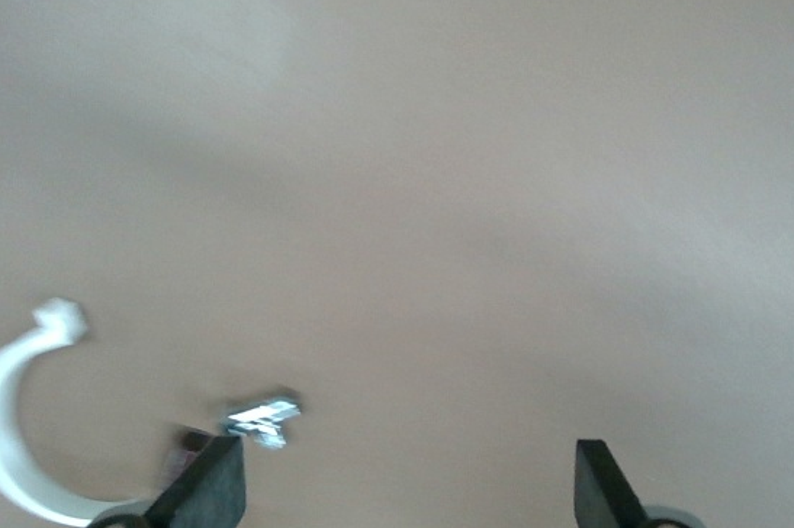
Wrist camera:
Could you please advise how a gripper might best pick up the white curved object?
Grip it gently across its curved band, with one finger on each side.
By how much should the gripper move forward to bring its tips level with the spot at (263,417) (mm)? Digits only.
259
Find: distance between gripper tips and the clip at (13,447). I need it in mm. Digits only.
438
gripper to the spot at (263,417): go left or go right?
left
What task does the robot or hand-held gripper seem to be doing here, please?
Possibly moving to pick up small objects
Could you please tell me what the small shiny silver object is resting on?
A plain beige-grey surface
